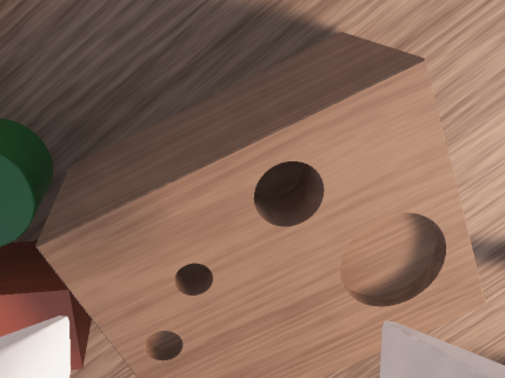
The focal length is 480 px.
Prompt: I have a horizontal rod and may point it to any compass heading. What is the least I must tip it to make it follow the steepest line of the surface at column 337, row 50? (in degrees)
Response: about 90 degrees

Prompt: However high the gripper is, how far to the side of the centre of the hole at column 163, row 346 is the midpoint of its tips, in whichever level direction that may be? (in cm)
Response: about 3.6 cm

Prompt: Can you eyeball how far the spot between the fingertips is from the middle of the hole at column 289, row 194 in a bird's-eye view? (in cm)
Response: about 3.7 cm

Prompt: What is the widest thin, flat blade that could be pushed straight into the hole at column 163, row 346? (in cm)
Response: about 1.4 cm

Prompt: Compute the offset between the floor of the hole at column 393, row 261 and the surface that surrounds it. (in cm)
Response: about 0.7 cm

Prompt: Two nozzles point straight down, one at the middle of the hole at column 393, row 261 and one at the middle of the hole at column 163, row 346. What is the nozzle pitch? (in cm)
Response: about 8.8 cm

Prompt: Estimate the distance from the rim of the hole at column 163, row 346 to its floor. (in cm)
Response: about 0.6 cm

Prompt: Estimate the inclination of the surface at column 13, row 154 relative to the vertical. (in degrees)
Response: about 1 degree

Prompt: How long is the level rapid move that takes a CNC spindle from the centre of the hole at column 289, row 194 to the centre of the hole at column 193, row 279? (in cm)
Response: about 4.3 cm

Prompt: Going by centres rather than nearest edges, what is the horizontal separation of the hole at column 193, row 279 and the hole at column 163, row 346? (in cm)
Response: about 3.0 cm

